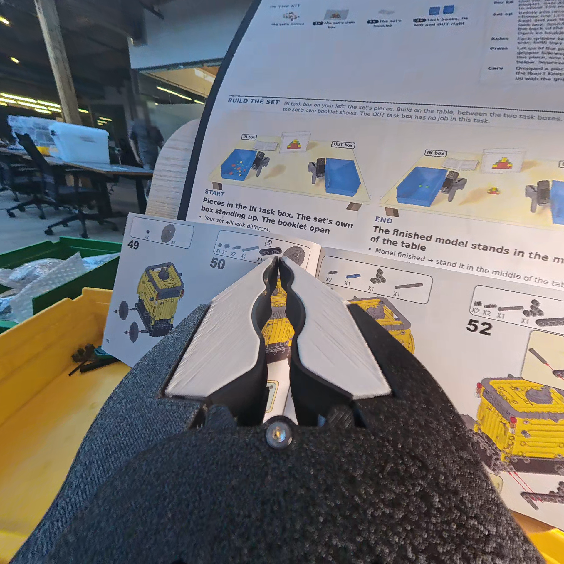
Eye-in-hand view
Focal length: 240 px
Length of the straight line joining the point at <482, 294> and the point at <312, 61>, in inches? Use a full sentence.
A string stretched from the point at <482, 294> to the point at <312, 61> would measure 8.3 in.
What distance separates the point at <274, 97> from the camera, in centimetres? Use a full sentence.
The point at <274, 97> is at a depth of 18.5 cm.
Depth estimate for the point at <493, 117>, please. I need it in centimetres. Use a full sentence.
Relative to the camera, the point at <493, 117> sits at a depth of 14.9 cm.
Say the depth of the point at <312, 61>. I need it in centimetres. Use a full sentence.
The camera sees the point at <312, 61> at a depth of 18.7 cm.
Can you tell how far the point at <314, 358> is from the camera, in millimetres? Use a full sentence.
From the lens, the point at <314, 358> is about 73 mm away.
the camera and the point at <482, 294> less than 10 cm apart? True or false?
false
